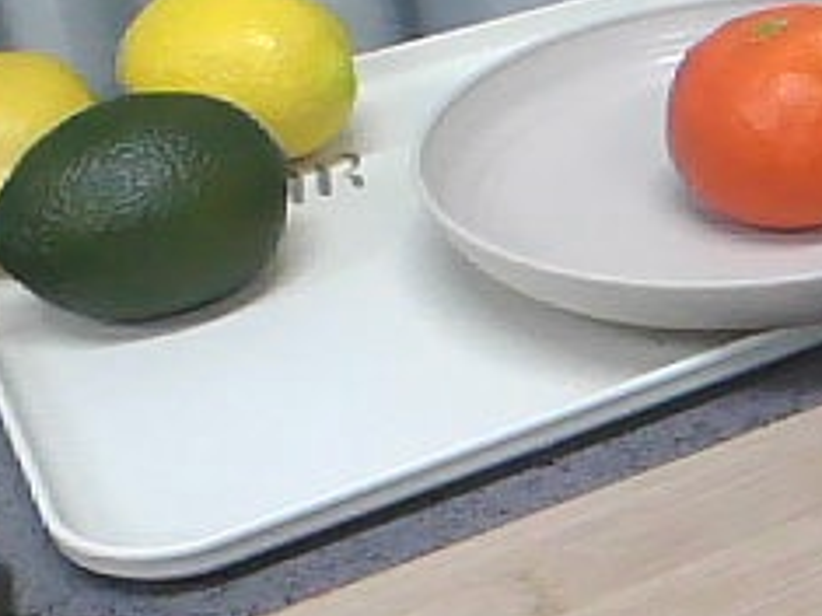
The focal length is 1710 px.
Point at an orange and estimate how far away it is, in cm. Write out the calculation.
Position in the image: (792, 106)
Edges: (792, 5), (792, 229)
Span in the image = 229 − 5 = 224 px
Real span ≈ 6.6 cm
Distance = focal length × real span ÷ span in the image = 1710 × 6.6 ÷ 224 = 50.4 cm
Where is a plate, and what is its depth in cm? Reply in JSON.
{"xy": [550, 187], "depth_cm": 56.8}
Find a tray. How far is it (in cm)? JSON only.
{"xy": [194, 442], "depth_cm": 45.1}
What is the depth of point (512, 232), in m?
0.539
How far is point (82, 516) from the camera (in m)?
0.426
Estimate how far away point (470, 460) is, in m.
0.421
